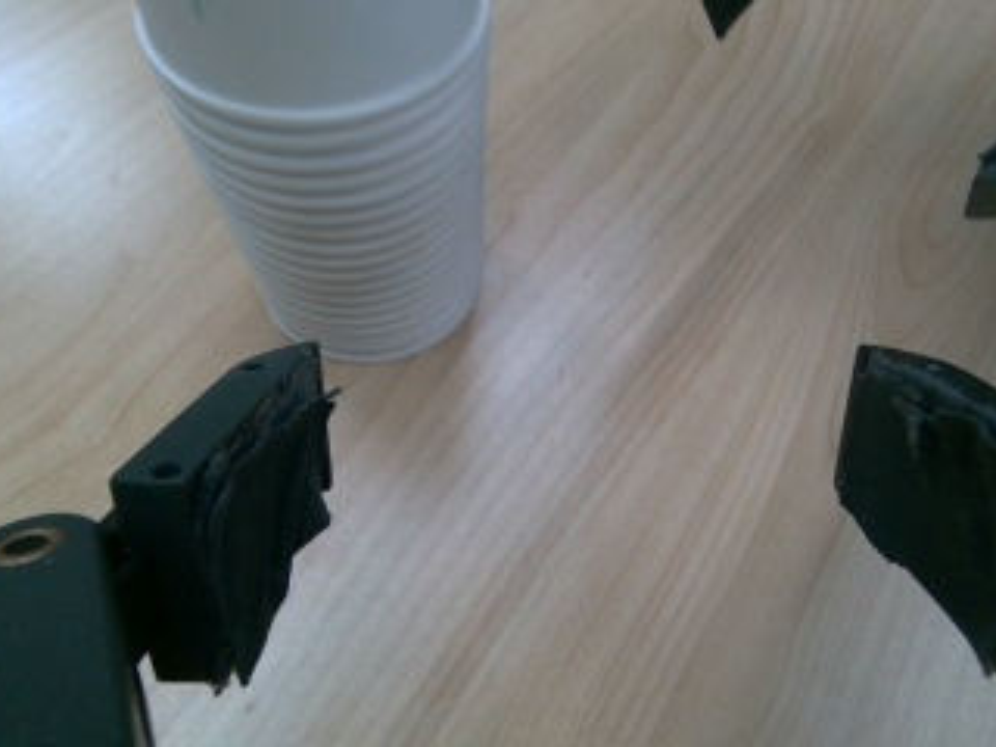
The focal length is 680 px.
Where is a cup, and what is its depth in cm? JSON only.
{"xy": [325, 91], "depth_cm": 12.3}
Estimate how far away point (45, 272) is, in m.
0.218
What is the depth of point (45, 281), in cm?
21.6
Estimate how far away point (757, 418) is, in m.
0.206
